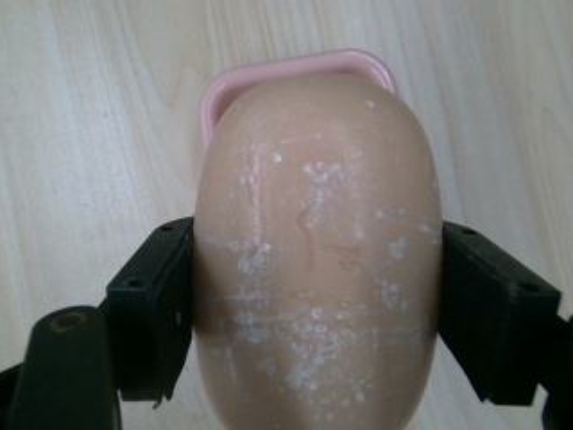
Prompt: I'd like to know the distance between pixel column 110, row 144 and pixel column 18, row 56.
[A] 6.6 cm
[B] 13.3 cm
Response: A

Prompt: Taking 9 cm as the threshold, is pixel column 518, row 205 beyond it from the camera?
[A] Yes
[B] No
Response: A

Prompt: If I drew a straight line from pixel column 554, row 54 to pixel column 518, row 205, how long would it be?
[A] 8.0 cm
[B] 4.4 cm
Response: A

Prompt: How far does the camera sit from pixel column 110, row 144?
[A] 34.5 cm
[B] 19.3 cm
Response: B

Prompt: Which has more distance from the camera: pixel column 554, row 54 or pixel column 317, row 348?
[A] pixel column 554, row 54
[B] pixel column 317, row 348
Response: A

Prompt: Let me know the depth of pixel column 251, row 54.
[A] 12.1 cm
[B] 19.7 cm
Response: B

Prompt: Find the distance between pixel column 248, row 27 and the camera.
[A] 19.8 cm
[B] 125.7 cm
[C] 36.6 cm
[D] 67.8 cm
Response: A

